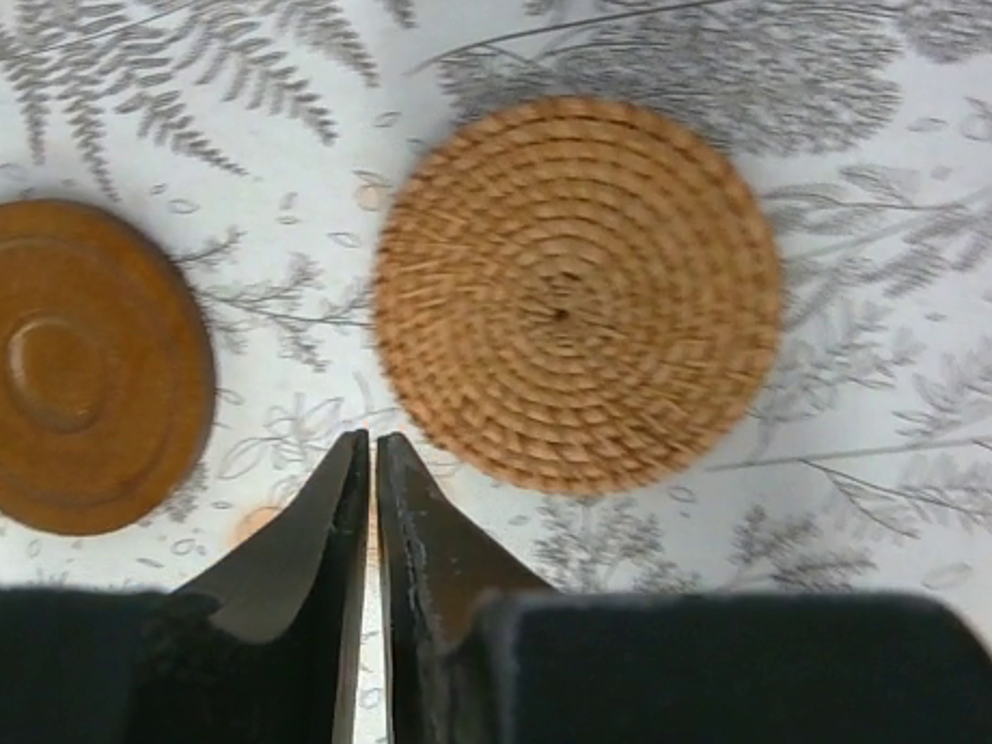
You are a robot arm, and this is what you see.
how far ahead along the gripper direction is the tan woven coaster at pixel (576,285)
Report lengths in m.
0.073 m
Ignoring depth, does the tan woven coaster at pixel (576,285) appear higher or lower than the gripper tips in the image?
Higher
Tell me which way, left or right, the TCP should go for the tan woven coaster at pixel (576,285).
Right
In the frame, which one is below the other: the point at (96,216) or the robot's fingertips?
The robot's fingertips
